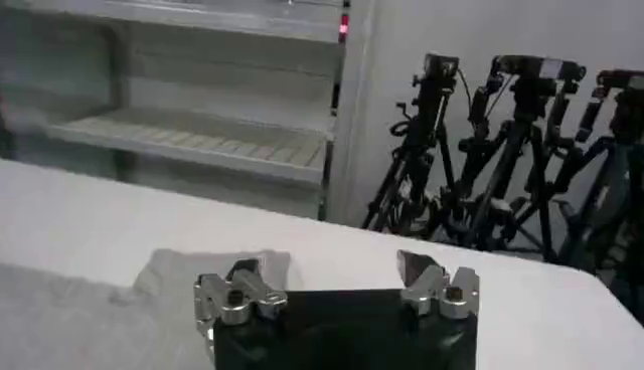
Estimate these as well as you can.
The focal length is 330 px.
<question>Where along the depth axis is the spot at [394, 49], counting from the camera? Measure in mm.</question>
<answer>I'd say 1256 millimetres.</answer>
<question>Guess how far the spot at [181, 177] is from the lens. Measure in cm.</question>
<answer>I'd say 140.3 centimetres.</answer>
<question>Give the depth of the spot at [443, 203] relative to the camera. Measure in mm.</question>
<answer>Roughly 1006 millimetres from the viewpoint.</answer>
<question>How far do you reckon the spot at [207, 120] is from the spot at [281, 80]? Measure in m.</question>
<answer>Around 0.328 metres, point to point.</answer>
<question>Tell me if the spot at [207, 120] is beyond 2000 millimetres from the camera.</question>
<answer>no</answer>
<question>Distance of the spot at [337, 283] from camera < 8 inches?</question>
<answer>no</answer>
